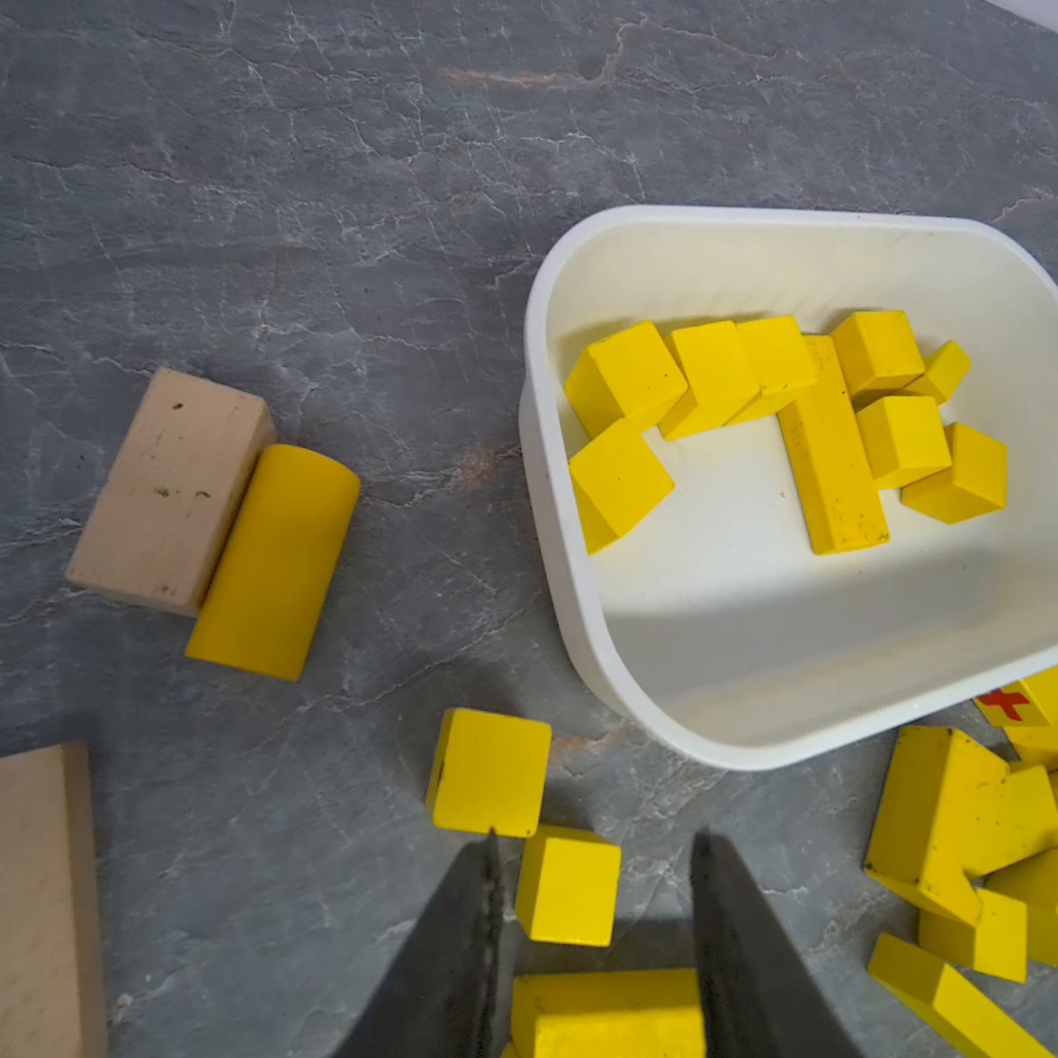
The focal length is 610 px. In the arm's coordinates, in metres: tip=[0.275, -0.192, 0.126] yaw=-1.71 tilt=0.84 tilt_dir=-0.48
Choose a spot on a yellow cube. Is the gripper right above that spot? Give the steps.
Yellow cube: at (569, 883)
Where the gripper would land: (481, 817)
Gap right in the picture ≈ 0.028 m
Gap up in the picture ≈ -0.018 m
Picture right, in the arm's axes = (cos(yaw), sin(yaw)) = (cos(-1.71), sin(-1.71)) = (-0.139, -0.990)
Picture up, in the arm's axes = (-sin(yaw), cos(yaw)) = (0.990, -0.139)
Move = gap right · picture right + gap up · picture up = 0.028 · (-0.139, -0.990) + (-0.018) · (0.990, -0.139) = (-0.022, -0.025) m
New position = tip + move = (0.275, -0.192) + (-0.022, -0.025) = (0.253, -0.217) m
Length of the move = √((-0.022)² + (-0.025)²) = 0.033 m
Lined up (within 0.02 m)? 0.033 ≥ 0.02, so no
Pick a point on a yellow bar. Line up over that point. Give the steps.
Yellow bar: at (606, 1024)
Where the gripper would land: (481, 817)
Gap right in the picture ≈ 0.037 m
Gap up in the picture ≈ -0.050 m
Picture right, in the arm's axes = (cos(yaw), sin(yaw)) = (cos(-1.71), sin(-1.71)) = (-0.139, -0.990)
Picture up, in the arm's axes = (-sin(yaw), cos(yaw)) = (0.990, -0.139)
Move = gap right · picture right + gap up · picture up = 0.037 · (-0.139, -0.990) + (-0.050) · (0.990, -0.139) = (-0.055, -0.030) m
New position = tip + move = (0.275, -0.192) + (-0.055, -0.030) = (0.220, -0.222) m
Length of the move = √((-0.055)² + (-0.030)²) = 0.063 m
Lined up to begin with (within 0.02 m)? 0.063 ≥ 0.02, so no
